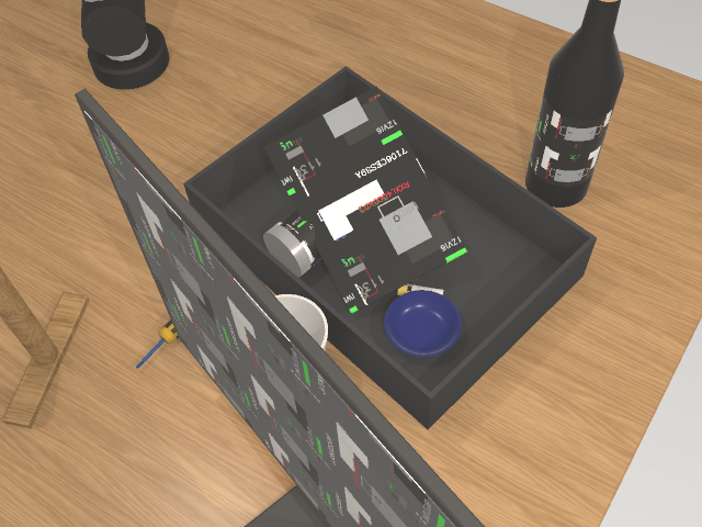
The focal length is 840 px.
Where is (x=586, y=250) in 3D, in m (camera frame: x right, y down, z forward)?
(0.249, -0.013, 0.892)

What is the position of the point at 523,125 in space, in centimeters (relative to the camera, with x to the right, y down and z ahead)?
(22.2, -17.7, 108.4)

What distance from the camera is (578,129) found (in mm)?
895

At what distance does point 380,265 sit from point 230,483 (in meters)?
0.278

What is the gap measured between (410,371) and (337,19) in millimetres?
571

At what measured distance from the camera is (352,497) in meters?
0.546

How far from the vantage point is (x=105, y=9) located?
1041 millimetres

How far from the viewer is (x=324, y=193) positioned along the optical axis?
3.053 ft

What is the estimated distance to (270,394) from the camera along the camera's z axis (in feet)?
1.890

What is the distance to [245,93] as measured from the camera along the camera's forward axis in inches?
44.65

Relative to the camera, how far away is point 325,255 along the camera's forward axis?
92.4 cm

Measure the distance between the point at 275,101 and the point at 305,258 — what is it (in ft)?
0.968

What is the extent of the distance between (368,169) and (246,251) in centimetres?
16.4

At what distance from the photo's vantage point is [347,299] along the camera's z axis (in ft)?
3.014

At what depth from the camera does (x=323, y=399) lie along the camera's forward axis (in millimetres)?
453

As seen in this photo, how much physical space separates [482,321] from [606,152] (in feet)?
0.978

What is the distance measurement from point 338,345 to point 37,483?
0.336 m

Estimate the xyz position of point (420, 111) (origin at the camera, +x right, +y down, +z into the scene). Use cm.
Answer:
(9.2, -20.0, 110.4)
